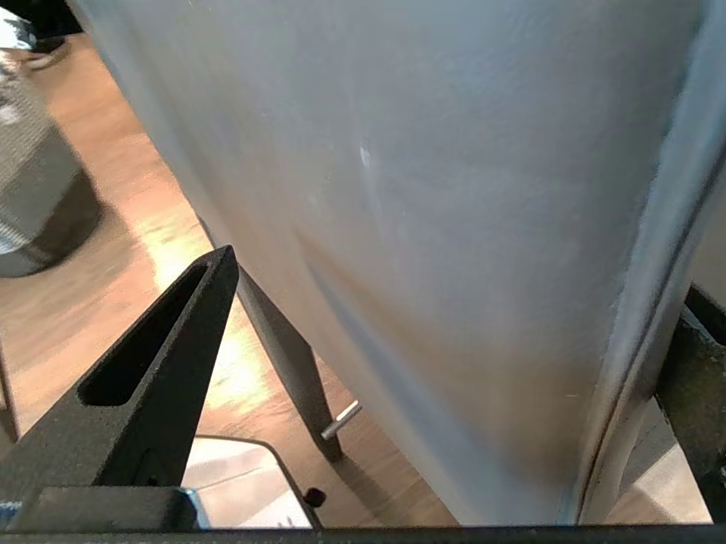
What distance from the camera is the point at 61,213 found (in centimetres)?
120.0

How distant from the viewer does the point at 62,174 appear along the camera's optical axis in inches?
46.80

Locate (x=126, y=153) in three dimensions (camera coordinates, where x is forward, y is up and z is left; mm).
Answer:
(1510, 361, 715)

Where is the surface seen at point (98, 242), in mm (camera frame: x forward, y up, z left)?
(1248, 74, 661)

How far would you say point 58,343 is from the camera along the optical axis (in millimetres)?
1053

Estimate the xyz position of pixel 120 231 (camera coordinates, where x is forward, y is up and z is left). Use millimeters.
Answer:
(1257, 101, 610)

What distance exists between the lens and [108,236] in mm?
1254

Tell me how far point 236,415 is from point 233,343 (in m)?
0.159

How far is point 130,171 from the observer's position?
1.440 meters

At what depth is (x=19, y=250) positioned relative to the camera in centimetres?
113.1

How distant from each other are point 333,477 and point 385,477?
3.16 inches

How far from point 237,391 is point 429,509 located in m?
0.397

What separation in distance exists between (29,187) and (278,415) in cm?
79.1

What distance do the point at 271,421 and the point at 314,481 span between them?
13.4cm

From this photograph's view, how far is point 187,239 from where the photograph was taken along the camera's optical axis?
1.185 metres

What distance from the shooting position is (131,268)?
1153 millimetres

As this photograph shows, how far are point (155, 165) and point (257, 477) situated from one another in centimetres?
114.4

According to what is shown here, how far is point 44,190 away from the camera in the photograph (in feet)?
3.779
